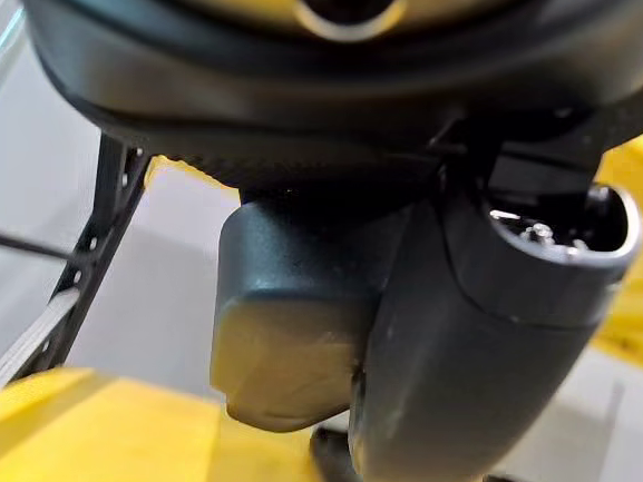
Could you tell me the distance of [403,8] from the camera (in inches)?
1.63

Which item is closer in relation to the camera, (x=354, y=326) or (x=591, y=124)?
(x=591, y=124)

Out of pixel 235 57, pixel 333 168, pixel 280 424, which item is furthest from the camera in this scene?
pixel 280 424

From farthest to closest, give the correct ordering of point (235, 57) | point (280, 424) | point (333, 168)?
point (280, 424) > point (333, 168) > point (235, 57)

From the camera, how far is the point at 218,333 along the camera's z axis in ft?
0.285

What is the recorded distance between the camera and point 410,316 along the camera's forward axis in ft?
0.214

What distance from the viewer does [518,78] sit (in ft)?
0.150

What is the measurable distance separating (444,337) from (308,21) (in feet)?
0.171

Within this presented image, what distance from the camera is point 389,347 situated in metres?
0.071

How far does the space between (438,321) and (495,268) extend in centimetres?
1.4

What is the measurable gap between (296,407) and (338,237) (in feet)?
0.201

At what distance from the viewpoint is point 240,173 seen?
0.235 feet

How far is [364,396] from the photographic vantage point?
8.2 centimetres

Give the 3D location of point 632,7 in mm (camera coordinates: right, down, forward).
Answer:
(38, -29, 39)

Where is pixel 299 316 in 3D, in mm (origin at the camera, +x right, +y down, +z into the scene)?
(-5, 18, 79)

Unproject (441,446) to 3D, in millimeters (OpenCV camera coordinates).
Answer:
(27, 46, 72)

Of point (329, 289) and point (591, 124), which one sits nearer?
point (591, 124)

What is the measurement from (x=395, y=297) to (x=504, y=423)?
0.111 ft

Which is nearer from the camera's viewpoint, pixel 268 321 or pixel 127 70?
pixel 127 70

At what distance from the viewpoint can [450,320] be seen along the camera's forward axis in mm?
57

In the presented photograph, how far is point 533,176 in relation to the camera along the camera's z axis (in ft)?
0.180

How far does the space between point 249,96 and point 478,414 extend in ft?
0.233

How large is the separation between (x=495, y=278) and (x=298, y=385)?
0.069 m
